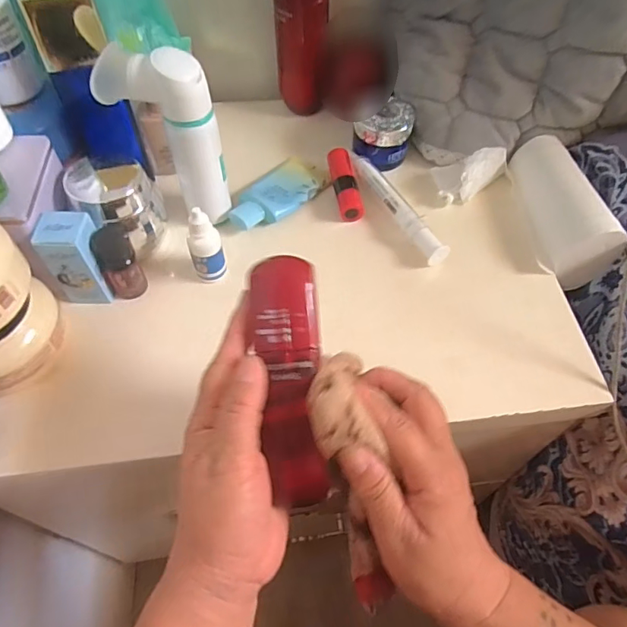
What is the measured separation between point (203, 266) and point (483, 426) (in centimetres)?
35.4

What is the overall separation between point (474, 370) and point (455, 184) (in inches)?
7.54

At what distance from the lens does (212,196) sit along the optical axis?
1.403 ft

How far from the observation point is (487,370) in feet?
1.220

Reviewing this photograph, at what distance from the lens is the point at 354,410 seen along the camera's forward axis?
0.247 m

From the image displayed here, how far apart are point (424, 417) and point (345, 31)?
1.368 ft

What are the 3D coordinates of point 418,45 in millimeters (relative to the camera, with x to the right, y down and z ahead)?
(99, -250, 466)

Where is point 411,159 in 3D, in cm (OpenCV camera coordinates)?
(10.2, -15.8, 50.8)

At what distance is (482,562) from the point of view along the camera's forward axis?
25.4cm

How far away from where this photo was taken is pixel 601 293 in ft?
1.397

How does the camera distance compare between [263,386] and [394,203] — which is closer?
[263,386]

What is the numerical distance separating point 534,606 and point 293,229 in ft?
1.104

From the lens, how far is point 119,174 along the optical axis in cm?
43.7

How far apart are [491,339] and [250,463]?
0.233 metres

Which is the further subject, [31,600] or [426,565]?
[31,600]

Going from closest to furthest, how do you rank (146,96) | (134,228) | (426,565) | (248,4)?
(426,565) < (146,96) < (134,228) < (248,4)

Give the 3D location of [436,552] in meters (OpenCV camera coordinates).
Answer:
(0.062, 0.121, 0.242)

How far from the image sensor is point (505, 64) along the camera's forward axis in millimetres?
450

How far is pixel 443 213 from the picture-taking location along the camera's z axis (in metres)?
0.471

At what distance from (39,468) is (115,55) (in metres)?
0.291

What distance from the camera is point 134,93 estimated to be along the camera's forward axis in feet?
1.174

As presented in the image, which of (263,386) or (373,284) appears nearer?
(263,386)

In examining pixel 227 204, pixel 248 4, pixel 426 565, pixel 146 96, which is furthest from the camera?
pixel 248 4
